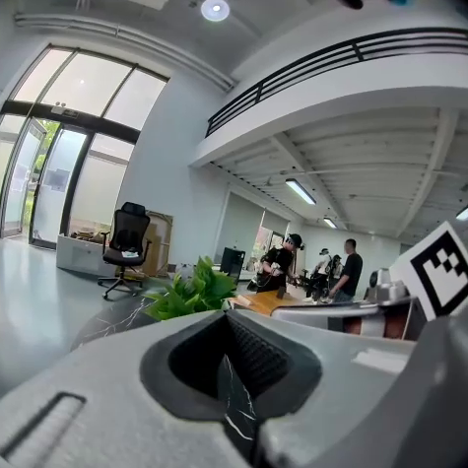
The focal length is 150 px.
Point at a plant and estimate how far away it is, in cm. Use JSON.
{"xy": [204, 292], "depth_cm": 39.1}
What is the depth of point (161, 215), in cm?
282.4
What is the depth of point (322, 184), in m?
2.68
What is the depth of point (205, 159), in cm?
257.1
